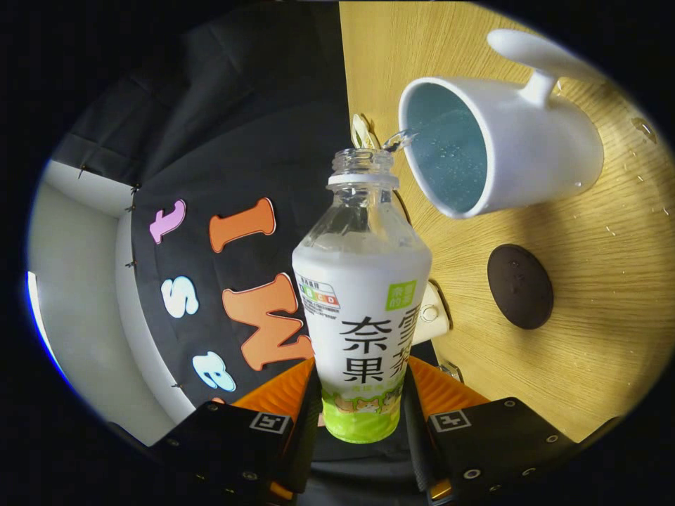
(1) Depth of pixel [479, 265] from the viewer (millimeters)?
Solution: around 267 millimeters
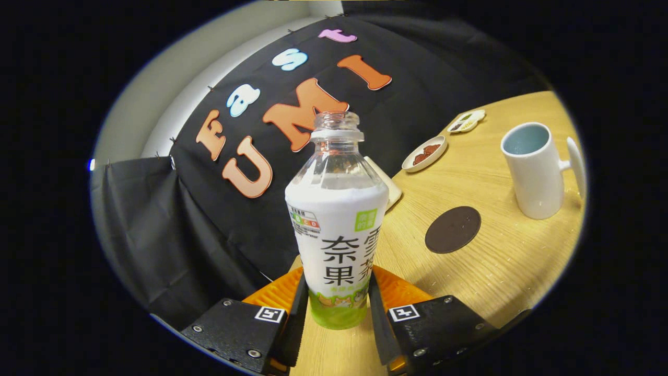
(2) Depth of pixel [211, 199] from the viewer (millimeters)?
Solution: around 843 millimeters
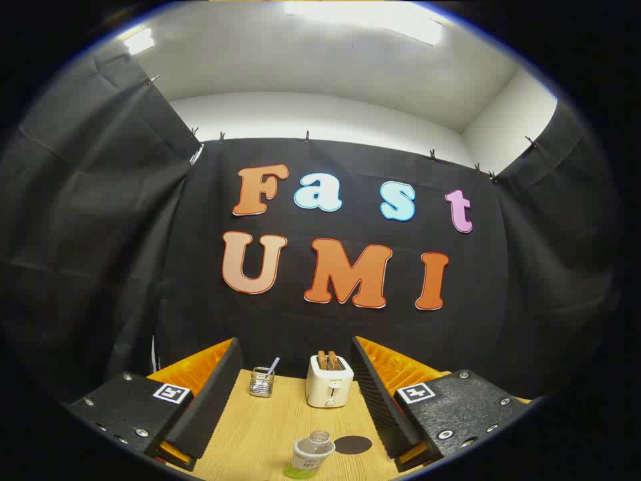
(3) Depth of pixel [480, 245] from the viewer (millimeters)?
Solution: around 1028 millimeters
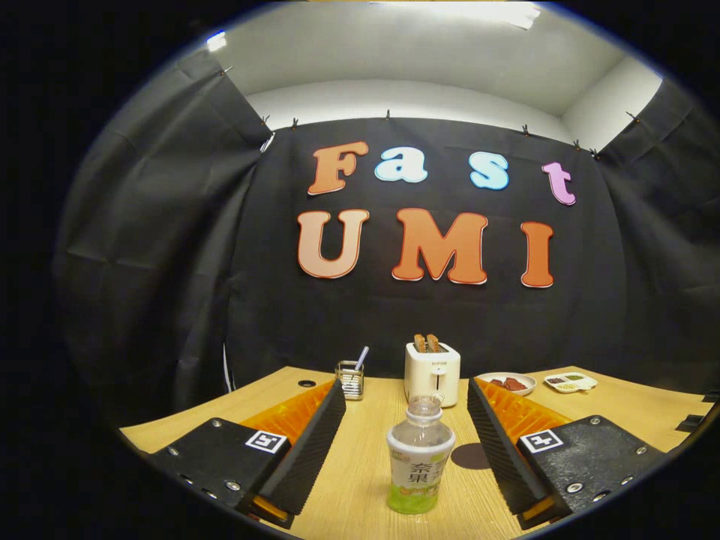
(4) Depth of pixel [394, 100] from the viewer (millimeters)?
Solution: around 1503 millimeters
